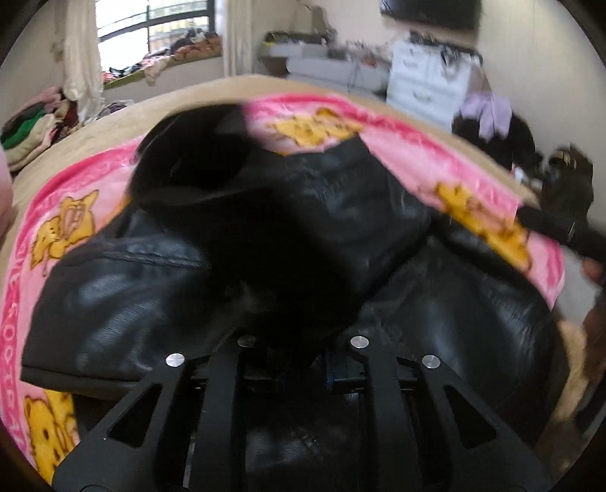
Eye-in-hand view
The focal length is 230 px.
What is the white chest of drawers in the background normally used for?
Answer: Storing clothes and other belongings
I need to know if the spot at pixel column 394, row 145 is closer than 0.3 m to the camera.
Answer: no
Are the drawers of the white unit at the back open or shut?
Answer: The drawers of the white unit look shut.
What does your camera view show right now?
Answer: A black, leather-like garment lies on a pink blanket with yellow cartoon animals, with gripper jaws in front and a cluttered room with piles of clothes behind.
depth from camera for the spot at pixel column 403, row 285
Answer: 0.196 m
Report the depth value at the point at column 474, row 322.
Answer: 0.158 m
From this vantage point, how far off is the spot at pixel column 362, row 346?
Answer: 0.075 m
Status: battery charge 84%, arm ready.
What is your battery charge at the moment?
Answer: My battery charge is 84%.
